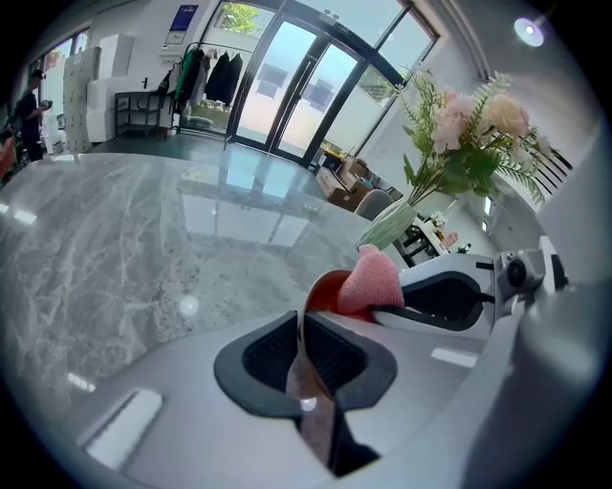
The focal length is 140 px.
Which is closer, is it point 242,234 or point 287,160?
point 242,234

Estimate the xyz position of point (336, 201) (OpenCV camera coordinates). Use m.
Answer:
(0.610, -0.660, 2.371)

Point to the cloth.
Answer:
(372, 284)

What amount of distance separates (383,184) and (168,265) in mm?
3583

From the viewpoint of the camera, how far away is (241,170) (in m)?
1.756

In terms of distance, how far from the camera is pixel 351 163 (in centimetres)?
239.9

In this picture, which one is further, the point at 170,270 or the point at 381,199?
the point at 381,199

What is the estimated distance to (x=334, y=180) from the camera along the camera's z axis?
2.349 m

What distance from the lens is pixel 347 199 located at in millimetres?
2381

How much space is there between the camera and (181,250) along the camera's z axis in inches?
5.10

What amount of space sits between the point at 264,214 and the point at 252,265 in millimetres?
100

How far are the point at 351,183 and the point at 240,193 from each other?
252.1cm

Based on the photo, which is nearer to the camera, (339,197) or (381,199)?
(381,199)

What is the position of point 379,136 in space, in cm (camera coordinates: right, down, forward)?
(158.4, -210.6, 231.1)

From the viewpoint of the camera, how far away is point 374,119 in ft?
7.376

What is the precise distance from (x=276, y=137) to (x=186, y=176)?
9.198ft

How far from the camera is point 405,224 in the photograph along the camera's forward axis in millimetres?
203

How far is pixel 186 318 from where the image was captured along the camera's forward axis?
94mm
